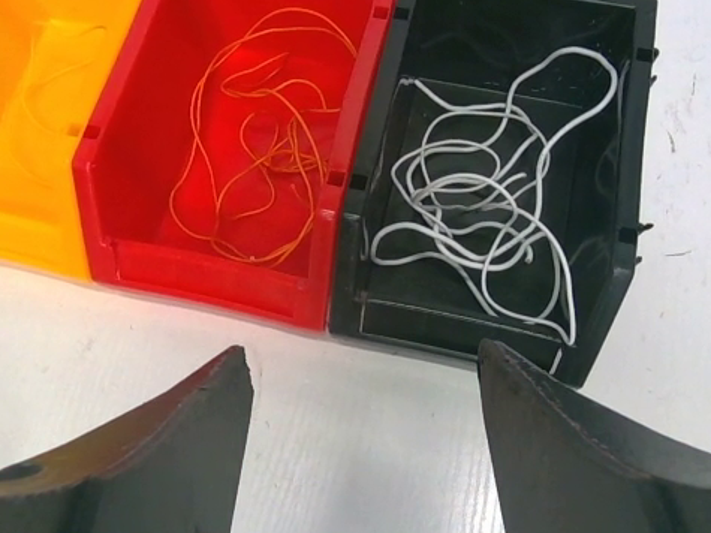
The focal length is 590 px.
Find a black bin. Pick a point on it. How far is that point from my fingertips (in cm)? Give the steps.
Where the fingertips would meet: pixel (364, 356), depth ≈ 14.9 cm
Black bin: pixel (469, 26), depth ≈ 29.9 cm
Ahead = object depth − fingertip depth = 29.9 − 14.9 = 15.0 cm
Right of the fingertips ≈ 5.2 cm
Down from the fingertips ≈ -15.2 cm
Straight-line distance = √(ahead² + right² + down²) = √(15.0² + 5.2² + (-15.2)²) = 22.0 cm
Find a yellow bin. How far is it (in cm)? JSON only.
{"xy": [11, 18], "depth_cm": 34.3}
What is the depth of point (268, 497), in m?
0.281
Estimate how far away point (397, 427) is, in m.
0.290
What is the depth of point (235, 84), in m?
0.347
